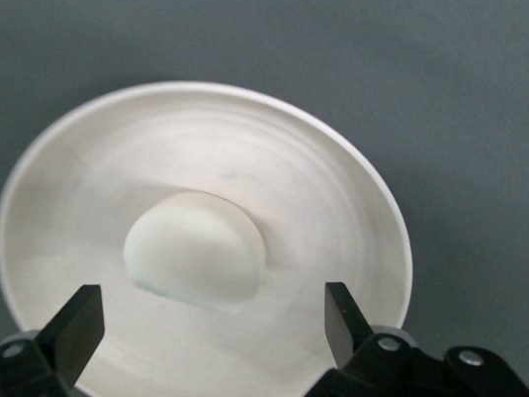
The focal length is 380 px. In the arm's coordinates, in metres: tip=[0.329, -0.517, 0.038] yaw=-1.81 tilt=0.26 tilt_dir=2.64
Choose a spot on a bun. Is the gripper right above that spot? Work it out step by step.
Bun: pixel (195, 251)
Where the gripper would land: (221, 272)
Error right in the picture ≈ -0.013 m
Error up in the picture ≈ 0.011 m
Picture right, in the arm's axes = (cos(yaw), sin(yaw)) = (cos(-1.81), sin(-1.81)) = (-0.237, -0.972)
Picture up, in the arm's axes = (-sin(yaw), cos(yaw)) = (0.972, -0.237)
Move = error right * picture right + error up * picture up = -0.013 * (-0.237, -0.972) + 0.011 * (0.972, -0.237) = (0.014, 0.010) m
Goal = tip + move = (0.329, -0.517) + (0.014, 0.010) = (0.343, -0.507) m
Distance to move = sqrt(0.014^2 + 0.010^2) = 0.017 m
Lined up (within 0.02 m)? 0.017 < 0.02, so yes
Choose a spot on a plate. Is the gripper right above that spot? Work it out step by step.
Plate: pixel (335, 179)
Where the gripper would land: (221, 272)
Error right in the picture ≈ 0.054 m
Error up in the picture ≈ 0.046 m
Picture right, in the arm's axes = (cos(yaw), sin(yaw)) = (cos(-1.81), sin(-1.81)) = (-0.237, -0.972)
Picture up, in the arm's axes = (-sin(yaw), cos(yaw)) = (0.972, -0.237)
Move = error right * picture right + error up * picture up = 0.054 * (-0.237, -0.972) + 0.046 * (0.972, -0.237) = (0.032, -0.063) m
Goal = tip + move = (0.329, -0.517) + (0.032, -0.063) = (0.361, -0.580) m
Distance to move = sqrt(0.032^2 + (-0.063)^2) = 0.071 m
Lined up (within 0.02 m)? 0.071 >= 0.02, so no
